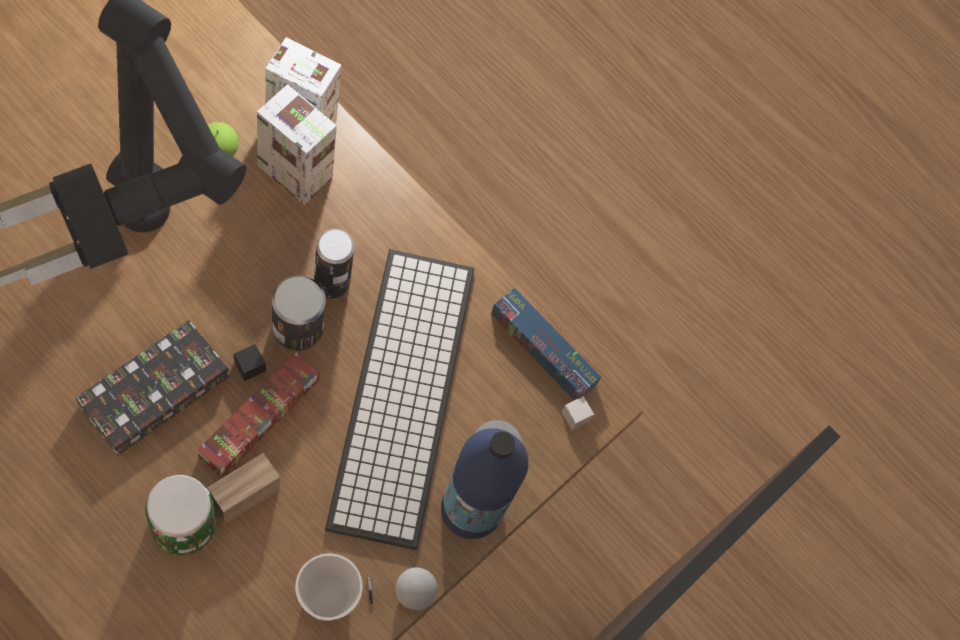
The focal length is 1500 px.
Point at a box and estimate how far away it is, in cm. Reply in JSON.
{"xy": [258, 415], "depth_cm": 207.7}
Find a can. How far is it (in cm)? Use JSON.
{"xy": [334, 262], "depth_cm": 207.6}
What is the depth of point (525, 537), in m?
2.887
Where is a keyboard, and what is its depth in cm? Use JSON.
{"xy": [401, 401], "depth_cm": 213.7}
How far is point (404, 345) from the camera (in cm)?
216.6
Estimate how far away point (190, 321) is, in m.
2.114
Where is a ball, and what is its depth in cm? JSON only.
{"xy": [416, 588], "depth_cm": 199.8}
